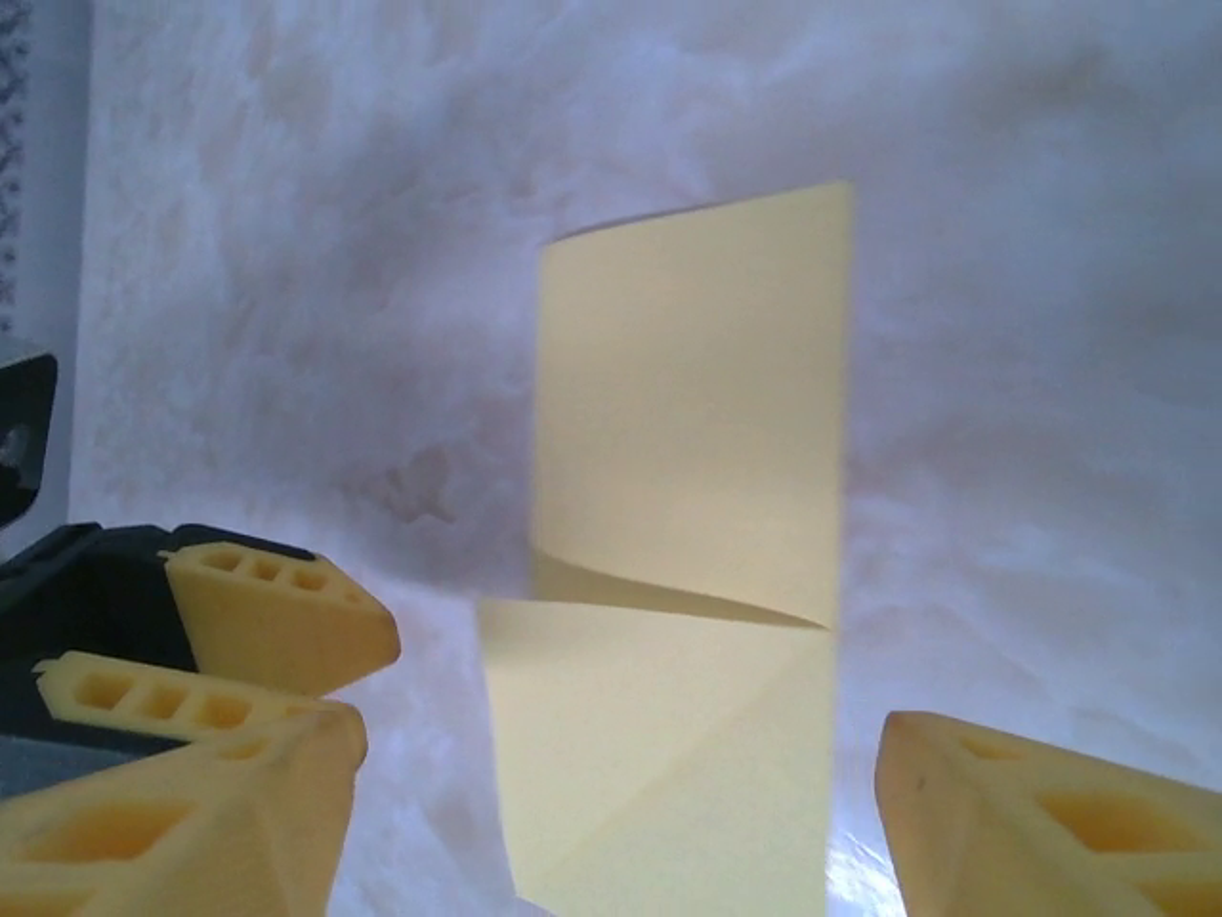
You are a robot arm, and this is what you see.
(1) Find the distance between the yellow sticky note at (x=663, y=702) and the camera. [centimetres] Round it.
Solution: 19 cm.
